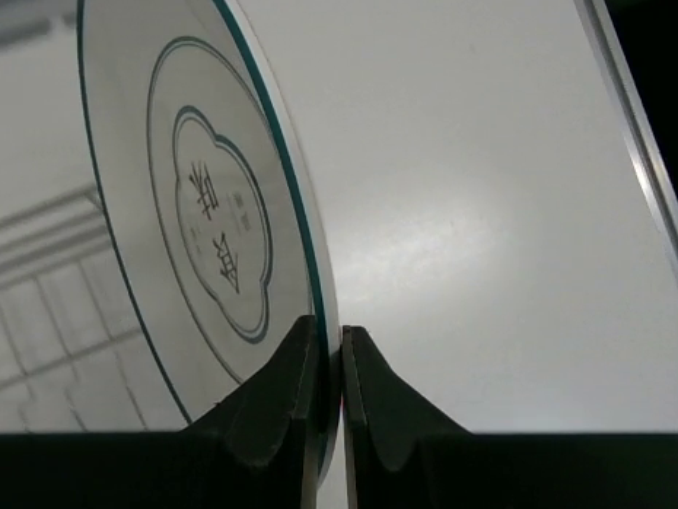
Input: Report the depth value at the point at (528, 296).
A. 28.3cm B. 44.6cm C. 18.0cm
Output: B
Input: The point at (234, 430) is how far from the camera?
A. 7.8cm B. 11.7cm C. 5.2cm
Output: A
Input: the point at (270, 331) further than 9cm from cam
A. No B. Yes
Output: B
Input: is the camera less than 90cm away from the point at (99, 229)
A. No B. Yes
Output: B
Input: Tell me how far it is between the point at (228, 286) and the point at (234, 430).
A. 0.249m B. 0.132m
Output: B
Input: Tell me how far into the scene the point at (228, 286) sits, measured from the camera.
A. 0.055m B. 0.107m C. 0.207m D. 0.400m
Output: C
